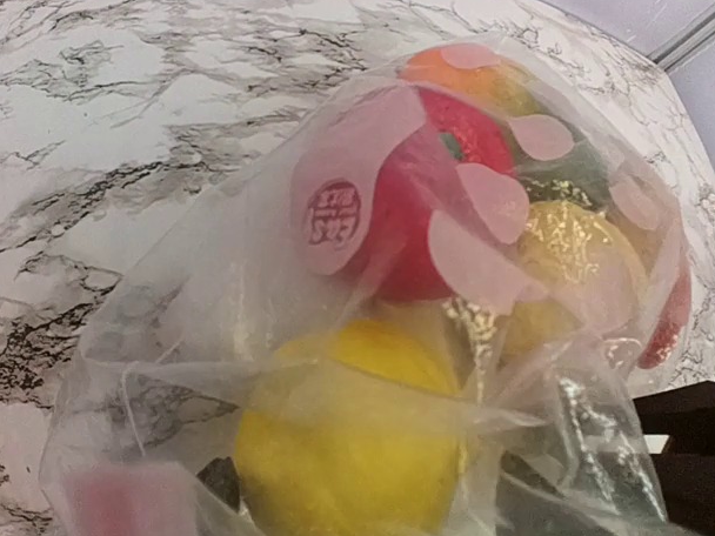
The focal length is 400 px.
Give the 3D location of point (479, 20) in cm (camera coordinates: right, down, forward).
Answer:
(9.4, -19.4, 26.0)

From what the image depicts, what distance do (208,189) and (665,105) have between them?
0.51 m

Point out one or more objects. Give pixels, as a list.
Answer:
- food (432,219)

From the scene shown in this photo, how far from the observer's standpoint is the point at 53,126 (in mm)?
138

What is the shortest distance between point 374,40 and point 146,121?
13.9 cm

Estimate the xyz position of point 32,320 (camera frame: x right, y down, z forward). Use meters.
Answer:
(-0.124, 0.019, 0.116)

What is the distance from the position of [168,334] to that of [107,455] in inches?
2.02

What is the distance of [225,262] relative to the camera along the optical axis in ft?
0.48

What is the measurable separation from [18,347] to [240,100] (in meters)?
0.14

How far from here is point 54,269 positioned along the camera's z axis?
0.407ft

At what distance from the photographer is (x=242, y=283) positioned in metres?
0.14

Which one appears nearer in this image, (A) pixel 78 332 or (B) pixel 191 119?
(A) pixel 78 332

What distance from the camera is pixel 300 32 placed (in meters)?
0.20

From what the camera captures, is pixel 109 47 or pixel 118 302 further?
pixel 109 47

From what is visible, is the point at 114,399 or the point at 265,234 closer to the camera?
the point at 114,399

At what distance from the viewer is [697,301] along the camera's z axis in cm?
25.6

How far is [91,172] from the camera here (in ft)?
0.46

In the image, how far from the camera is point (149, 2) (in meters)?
0.17
